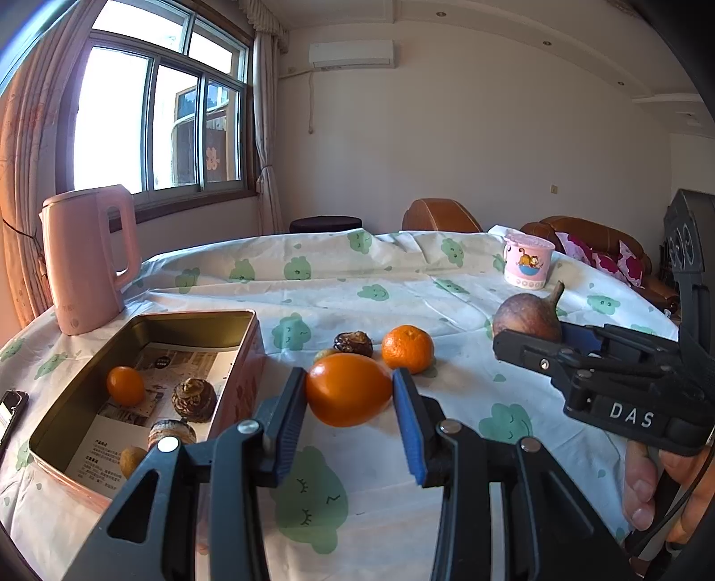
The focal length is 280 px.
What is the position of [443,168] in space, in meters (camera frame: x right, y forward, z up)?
(0.859, 2.186, 1.263)

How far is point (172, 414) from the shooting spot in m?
0.171

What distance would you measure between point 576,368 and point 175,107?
80.33 inches

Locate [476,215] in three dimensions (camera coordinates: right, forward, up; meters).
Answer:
(1.215, 2.317, 0.869)

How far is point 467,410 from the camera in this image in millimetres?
186

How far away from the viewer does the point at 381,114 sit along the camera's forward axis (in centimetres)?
203.9

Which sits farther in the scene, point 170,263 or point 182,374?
point 170,263

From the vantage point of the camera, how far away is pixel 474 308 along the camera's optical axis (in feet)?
1.072

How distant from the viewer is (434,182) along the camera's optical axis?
2.257m

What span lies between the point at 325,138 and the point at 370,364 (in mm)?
2626

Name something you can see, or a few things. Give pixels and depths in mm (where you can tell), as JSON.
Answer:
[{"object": "pink cartoon cup", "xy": [527, 262], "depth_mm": 396}, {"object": "dark brown fruit", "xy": [353, 343], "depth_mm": 241}, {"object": "phone", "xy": [10, 409]}, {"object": "pink kettle", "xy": [87, 259]}, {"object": "small orange fruit", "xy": [125, 385], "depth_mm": 160}, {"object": "mandarin", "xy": [408, 349], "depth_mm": 218}]

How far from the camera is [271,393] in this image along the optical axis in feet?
0.677

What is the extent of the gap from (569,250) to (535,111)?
146.9 centimetres

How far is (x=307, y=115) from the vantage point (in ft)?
6.924

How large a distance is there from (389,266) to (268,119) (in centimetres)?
220.0

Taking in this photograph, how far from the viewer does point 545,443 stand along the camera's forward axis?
0.142 metres

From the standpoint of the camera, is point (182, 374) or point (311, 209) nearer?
point (182, 374)

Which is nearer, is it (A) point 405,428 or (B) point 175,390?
(A) point 405,428
